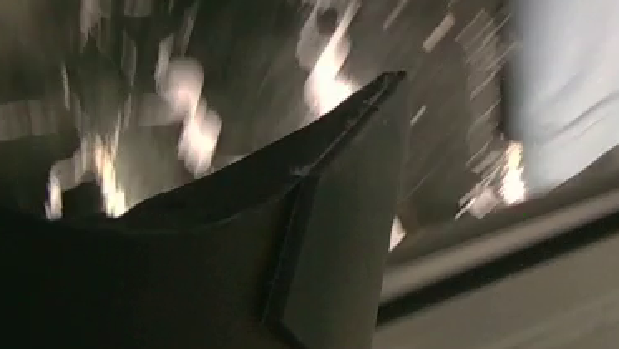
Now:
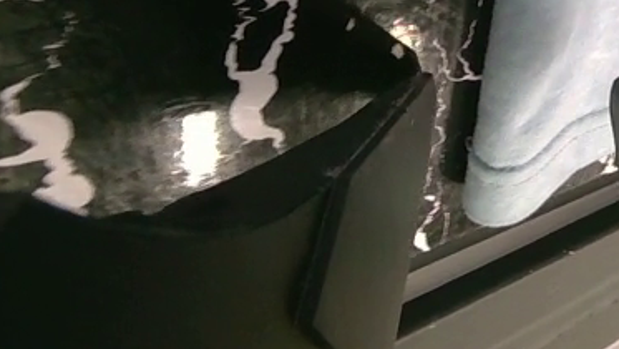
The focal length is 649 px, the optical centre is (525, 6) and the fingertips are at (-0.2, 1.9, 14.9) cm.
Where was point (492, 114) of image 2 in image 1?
[525, 86]
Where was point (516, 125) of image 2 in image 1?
[546, 94]
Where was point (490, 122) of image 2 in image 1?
[524, 92]
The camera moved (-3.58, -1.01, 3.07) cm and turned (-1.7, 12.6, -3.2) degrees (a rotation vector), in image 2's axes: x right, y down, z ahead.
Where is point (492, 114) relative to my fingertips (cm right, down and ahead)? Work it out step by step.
Same point in image 1: (525, 86)
Lens distortion: small
Without the rotation = (525, 86) rotated by (1.7, -12.6, 3.2) degrees = (376, 64)
Disparity in x = 376 - 492 = -116 px
Pixels from centre = 376 - 525 = -149 px
Depth = (focal length * move right - pixels from centre * move ahead) / disparity = (649 * (-3.58) - (-149) * 3.07) / (-116) = (-2323.42 - (-457.43)) / (-116) = -1865.99 / (-116) = 16.1 cm
Right of the camera = (x - centre x) * depth / focal length = (492 - 525) * 16.1 / 649 = -0.8 cm
Down from the camera = (y - centre y) * depth / focal length = (114 - 6) * 16.1 / 649 = 2.7 cm
From the fingertips = (right, down, depth) - fingertips = (-0.8, 2.7, 16.1) - (-0.2, 1.9, 14.9) = (-0.6, 0.8, 1.2) cm
Between the fingers? maybe
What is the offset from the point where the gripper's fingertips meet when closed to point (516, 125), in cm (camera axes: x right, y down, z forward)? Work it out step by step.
Same point in image 1: (546, 94)
Lens distortion: small
Without the rotation = (546, 94) rotated by (1.7, -12.6, 3.2) degrees = (398, 73)
Disparity in x = 398 - 516 = -118 px
Pixels from centre = 398 - 525 = -127 px
Depth = (focal length * move right - pixels from centre * move ahead) / disparity = (649 * (-3.58) - (-127) * 3.07) / (-118) = (-2323.42 - (-389.89)) / (-118) = -1933.53 / (-118) = 16.4 cm
Right of the camera = (x - centre x) * depth / focal length = (516 - 525) * 16.4 / 649 = -0.2 cm
Down from the camera = (y - centre y) * depth / focal length = (125 - 6) * 16.4 / 649 = 3.0 cm
From the fingertips = (right, down, depth) - fingertips = (-0.2, 3.0, 16.4) - (-0.2, 1.9, 14.9) = (0.0, 1.1, 1.5) cm
Between the fingers? no
